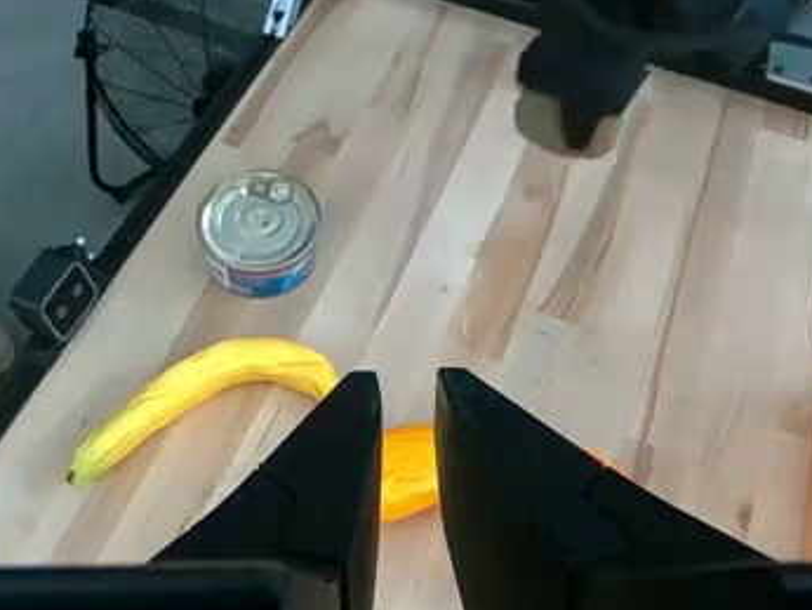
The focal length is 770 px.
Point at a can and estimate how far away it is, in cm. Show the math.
Pixel: (262, 213)
Endpoints: (258, 170), (258, 295)
Size in pixels = 295 - 170 = 125 px
Actual size ≈ 9.0 cm
Distance from the camera = focal length × actual size / size in pixels = 770 × 9.0 / 125 = 55.4 cm
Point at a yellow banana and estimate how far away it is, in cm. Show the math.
Pixel: (250, 359)
Endpoints: (91, 435), (317, 353)
Size in pixels = √((317 - 91)² + (435 - 353)²) = 240 px
Actual size ≈ 14.6 cm
Distance from the camera = focal length × actual size / size in pixels = 770 × 14.6 / 240 = 46.8 cm
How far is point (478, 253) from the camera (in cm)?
56.8
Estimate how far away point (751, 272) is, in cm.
56.4
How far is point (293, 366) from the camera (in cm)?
48.6
